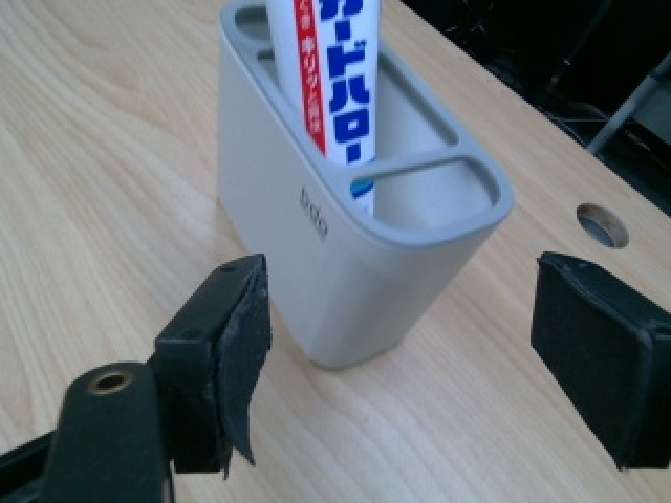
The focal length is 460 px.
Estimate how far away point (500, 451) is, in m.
0.233
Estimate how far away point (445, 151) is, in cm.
18.7
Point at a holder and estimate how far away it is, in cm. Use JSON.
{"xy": [363, 267], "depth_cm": 16.1}
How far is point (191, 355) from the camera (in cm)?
6.4
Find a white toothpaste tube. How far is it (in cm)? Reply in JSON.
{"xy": [323, 30], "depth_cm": 17.3}
